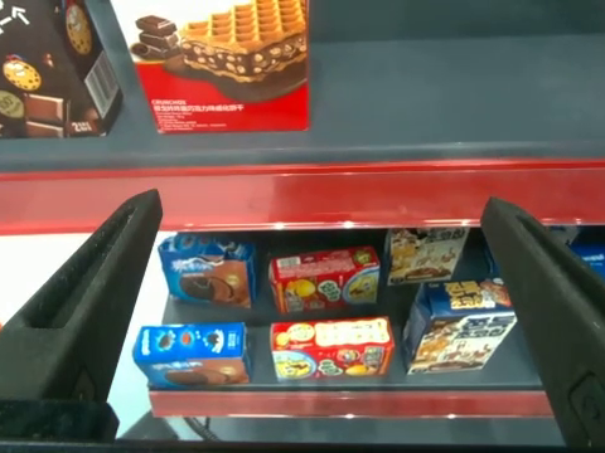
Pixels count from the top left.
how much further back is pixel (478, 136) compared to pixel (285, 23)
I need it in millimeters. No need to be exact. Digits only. 36
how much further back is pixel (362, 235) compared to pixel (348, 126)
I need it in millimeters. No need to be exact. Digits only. 374
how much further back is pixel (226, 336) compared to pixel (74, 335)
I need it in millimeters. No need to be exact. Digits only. 424
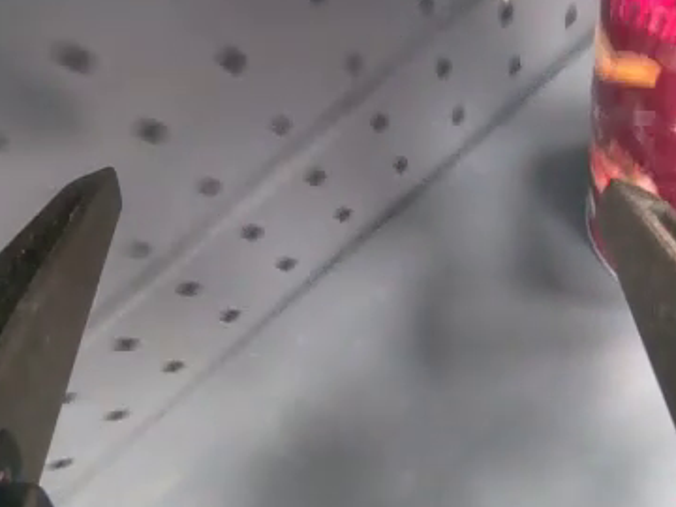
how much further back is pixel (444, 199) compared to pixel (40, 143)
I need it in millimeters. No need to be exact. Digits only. 86
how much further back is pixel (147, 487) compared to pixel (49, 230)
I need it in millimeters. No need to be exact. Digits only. 97
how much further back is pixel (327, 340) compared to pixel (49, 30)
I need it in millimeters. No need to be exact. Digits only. 90
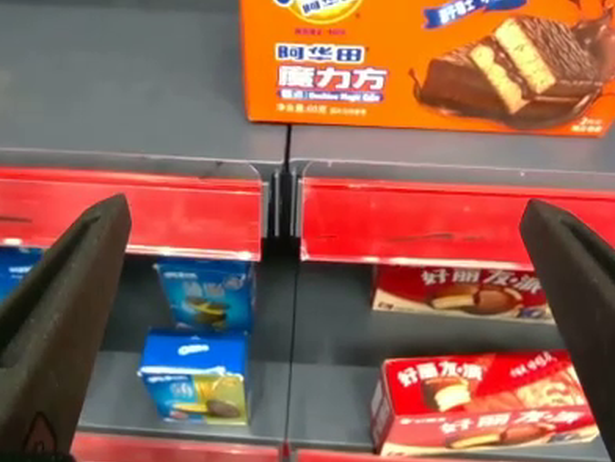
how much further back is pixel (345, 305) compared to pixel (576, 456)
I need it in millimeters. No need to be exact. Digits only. 115
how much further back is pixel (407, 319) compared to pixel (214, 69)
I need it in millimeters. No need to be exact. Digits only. 359
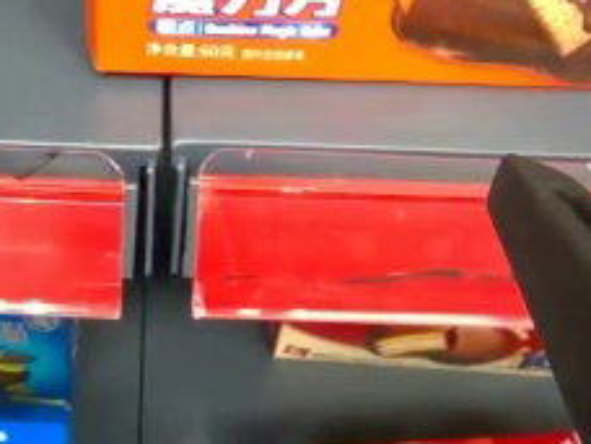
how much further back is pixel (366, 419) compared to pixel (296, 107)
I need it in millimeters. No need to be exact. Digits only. 391
